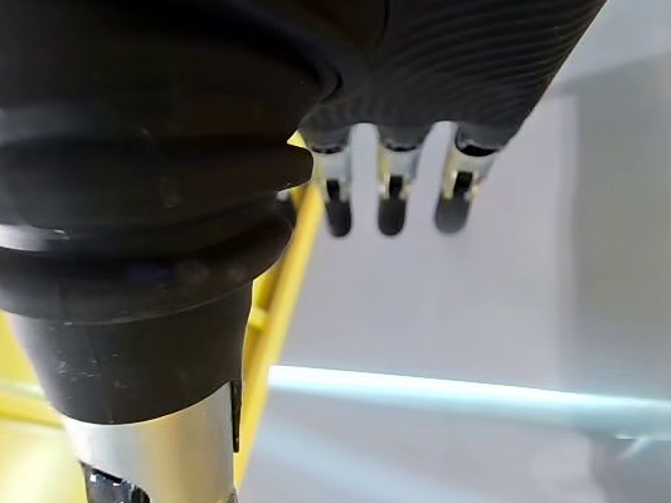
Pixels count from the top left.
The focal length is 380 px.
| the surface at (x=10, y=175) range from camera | 45 millimetres |
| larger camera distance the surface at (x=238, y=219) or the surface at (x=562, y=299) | the surface at (x=562, y=299) |
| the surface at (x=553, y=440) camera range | 596 millimetres |
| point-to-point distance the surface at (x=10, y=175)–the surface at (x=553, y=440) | 747 millimetres |
